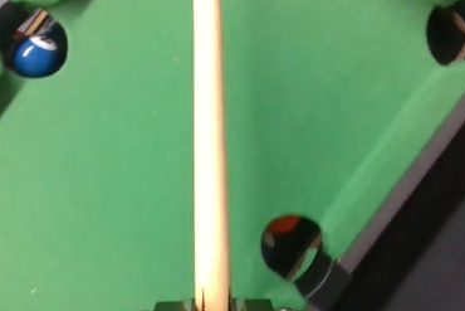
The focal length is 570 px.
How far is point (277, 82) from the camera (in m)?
0.307
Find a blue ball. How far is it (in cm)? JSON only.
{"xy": [39, 53], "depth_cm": 29.9}
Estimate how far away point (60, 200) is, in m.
0.300
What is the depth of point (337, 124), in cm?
31.0
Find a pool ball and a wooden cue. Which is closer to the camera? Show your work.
Pool ball: pixel (285, 229), depth ≈ 33.9 cm
Wooden cue: pixel (209, 118), depth ≈ 19.0 cm
Compare the depths: 19.0 < 33.9
Closer: wooden cue
